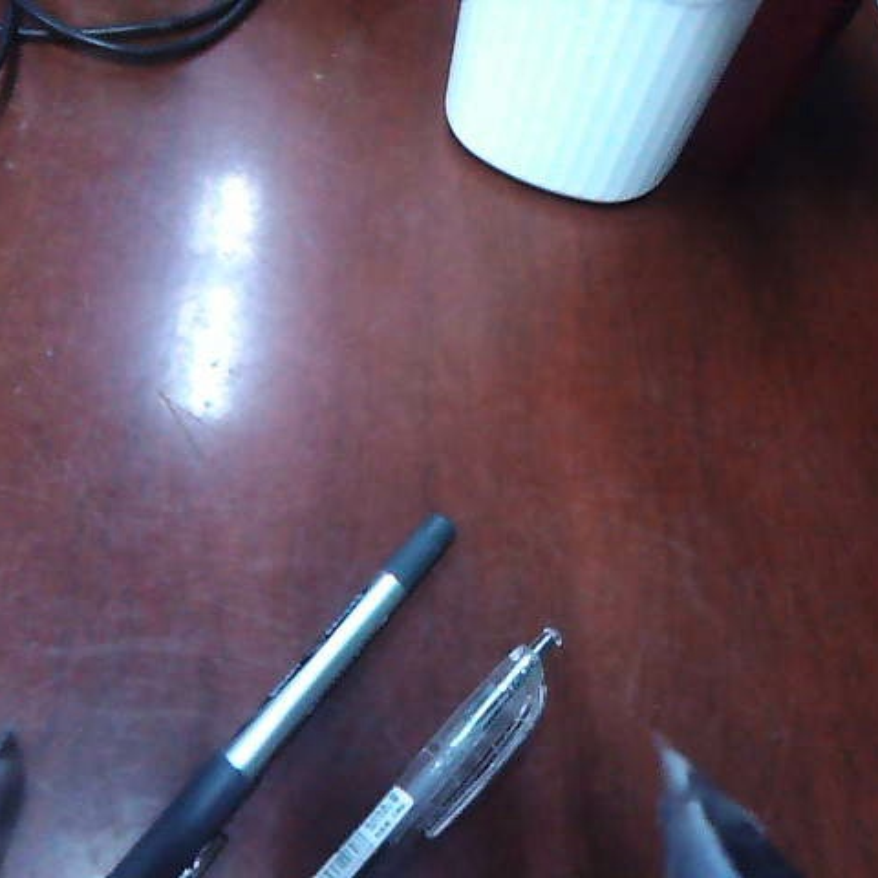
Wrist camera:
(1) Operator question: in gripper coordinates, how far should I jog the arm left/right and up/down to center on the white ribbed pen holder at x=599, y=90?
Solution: 6.2 centimeters right, 5.0 centimeters up.
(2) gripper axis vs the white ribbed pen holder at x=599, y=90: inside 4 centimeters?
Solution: No.
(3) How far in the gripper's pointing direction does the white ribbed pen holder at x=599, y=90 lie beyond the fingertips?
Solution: 21.0 centimeters.
